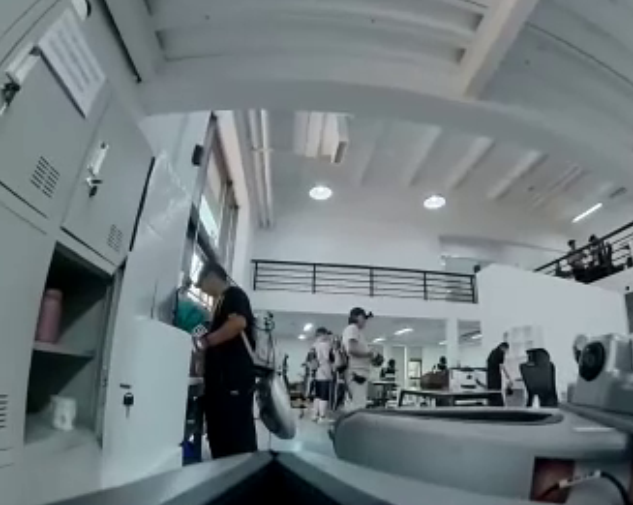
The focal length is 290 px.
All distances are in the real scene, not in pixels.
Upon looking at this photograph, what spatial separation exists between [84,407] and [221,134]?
183.58 inches

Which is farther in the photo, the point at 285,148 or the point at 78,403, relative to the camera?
the point at 285,148

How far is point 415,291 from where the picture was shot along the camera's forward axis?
6519mm

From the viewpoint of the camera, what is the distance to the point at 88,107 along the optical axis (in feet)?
1.811

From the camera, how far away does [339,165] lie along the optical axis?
6.048m

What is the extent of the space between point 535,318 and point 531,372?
350.8 centimetres

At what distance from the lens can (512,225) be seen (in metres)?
6.886

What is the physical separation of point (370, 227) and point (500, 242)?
330.0 centimetres

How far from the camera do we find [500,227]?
686.9 centimetres

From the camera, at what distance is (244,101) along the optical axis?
1.677 meters

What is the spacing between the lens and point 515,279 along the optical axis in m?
6.235

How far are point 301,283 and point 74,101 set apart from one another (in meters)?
5.831

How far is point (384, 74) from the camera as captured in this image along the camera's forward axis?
164.0 cm

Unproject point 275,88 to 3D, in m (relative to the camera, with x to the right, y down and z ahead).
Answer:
(-0.208, -0.947, 1.608)

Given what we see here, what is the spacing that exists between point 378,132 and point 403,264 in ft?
9.564

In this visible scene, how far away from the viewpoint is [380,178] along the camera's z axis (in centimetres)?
650.8

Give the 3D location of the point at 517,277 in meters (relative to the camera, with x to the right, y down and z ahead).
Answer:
(4.629, 0.416, 6.202)

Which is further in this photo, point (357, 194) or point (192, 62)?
point (357, 194)

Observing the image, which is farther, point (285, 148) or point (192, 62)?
point (285, 148)

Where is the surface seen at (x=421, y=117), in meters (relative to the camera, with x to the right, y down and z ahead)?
(0.638, -0.832, 1.745)

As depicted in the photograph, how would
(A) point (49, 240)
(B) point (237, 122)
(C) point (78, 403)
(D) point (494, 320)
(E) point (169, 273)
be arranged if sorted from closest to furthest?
1. (A) point (49, 240)
2. (C) point (78, 403)
3. (E) point (169, 273)
4. (B) point (237, 122)
5. (D) point (494, 320)

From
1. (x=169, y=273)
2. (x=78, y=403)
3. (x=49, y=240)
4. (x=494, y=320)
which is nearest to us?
(x=49, y=240)

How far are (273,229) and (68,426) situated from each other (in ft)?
20.724
